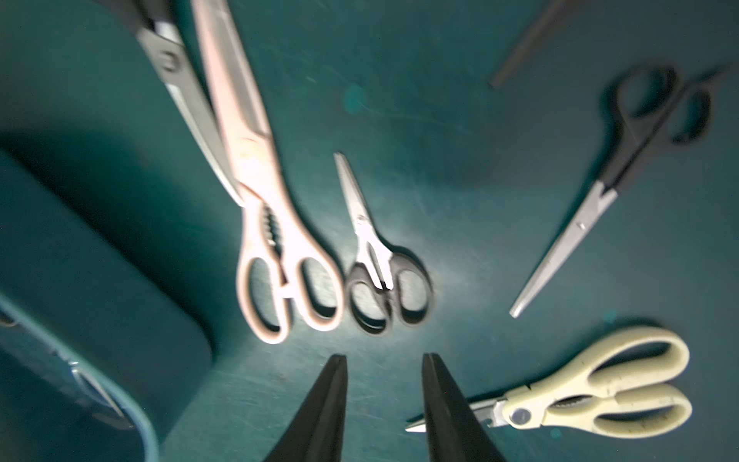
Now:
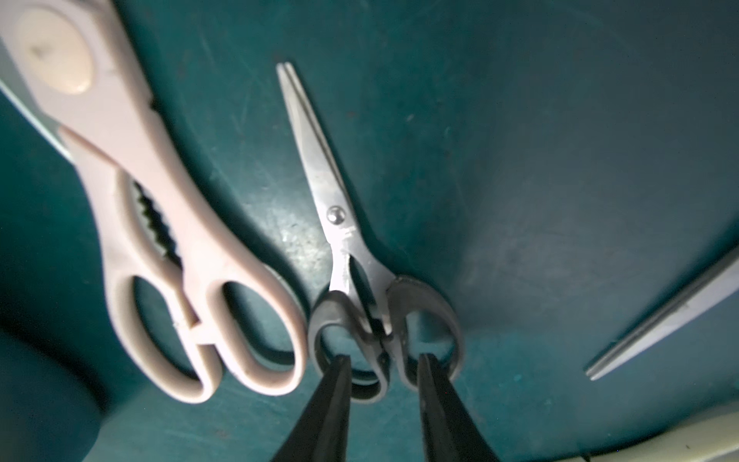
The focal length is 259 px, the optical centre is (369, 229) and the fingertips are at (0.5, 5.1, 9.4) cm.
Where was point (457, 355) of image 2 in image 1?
[431, 304]
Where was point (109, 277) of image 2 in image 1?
[243, 258]
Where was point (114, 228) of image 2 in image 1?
[253, 230]
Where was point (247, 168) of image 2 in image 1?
[318, 199]
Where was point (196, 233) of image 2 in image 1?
[294, 231]
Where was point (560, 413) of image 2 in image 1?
[502, 348]
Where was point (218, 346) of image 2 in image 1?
[294, 299]
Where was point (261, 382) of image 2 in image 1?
[317, 322]
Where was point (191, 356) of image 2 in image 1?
[277, 307]
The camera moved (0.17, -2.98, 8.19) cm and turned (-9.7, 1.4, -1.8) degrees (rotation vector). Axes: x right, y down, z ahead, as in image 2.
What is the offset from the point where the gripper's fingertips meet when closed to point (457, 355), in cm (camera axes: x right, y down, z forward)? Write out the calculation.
In image 1: (431, 304)
Lens distortion: small
Corrected for the turn = (431, 304) rotated by (9.7, -1.4, 1.8) degrees = (421, 260)
Parallax in y = 260 - 355 = -95 px
Pixels from centre = 260 - 229 = 31 px
Depth = (focal length * move down - pixels from centre * move ahead) / parallax = (259 * (-2.98) - 31 * 8.19) / (-95) = (-771.82 - 253.89) / (-95) = -1025.71 / (-95) = 10.8 cm
Right of the camera ≈ 3.7 cm
Down from the camera ≈ 4.9 cm
From the fingertips = (right, down, depth) - fingertips = (3.7, 4.9, 10.8) - (0.5, 5.1, 9.4) = (3.2, -0.2, 1.4) cm
If I closed now, would that point be between the fingertips? maybe
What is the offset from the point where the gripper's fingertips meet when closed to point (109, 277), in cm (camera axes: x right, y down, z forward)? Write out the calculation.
In image 1: (243, 258)
Lens distortion: small
Corrected for the turn = (243, 258) rotated by (9.7, -1.4, 1.8) degrees = (235, 210)
Parallax in x = 235 - 109 = 126 px
Pixels from centre = 235 - 369 = -134 px
Depth = (focal length * move right - pixels from centre * move ahead) / parallax = (259 * 0.17 - (-134) * 8.19) / 126 = (44.03 - (-1097.46)) / 126 = 1141.49 / 126 = 9.1 cm
Right of the camera = (x - centre x) * depth / focal length = (109 - 369) * 9.1 / 259 = -9.1 cm
Down from the camera = (y - centre y) * depth / focal length = (277 - 229) * 9.1 / 259 = 1.7 cm
From the fingertips = (right, down, depth) - fingertips = (-9.1, 1.7, 9.1) - (0.5, 5.1, 9.4) = (-9.6, -3.4, -0.3) cm
If I closed now, would that point be between the fingertips? no
